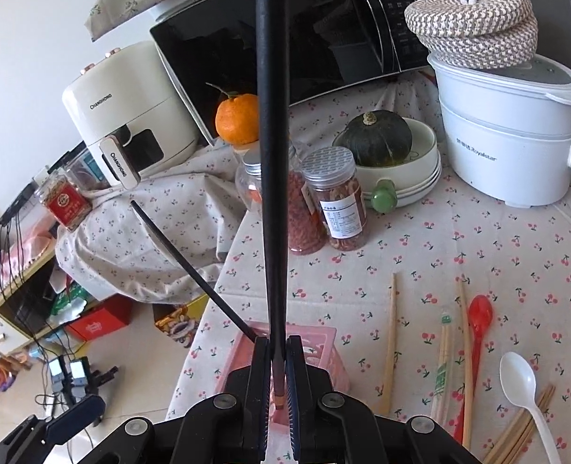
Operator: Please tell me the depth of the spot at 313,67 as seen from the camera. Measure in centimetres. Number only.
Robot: 44.2
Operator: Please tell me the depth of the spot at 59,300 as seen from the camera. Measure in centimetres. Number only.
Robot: 70.9
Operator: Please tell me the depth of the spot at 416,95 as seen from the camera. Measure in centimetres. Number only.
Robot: 52.1
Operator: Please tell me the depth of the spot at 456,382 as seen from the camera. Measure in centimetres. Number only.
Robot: 20.1
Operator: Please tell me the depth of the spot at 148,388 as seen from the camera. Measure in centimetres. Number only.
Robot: 66.6
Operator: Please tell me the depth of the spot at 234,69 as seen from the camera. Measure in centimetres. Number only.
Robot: 41.8
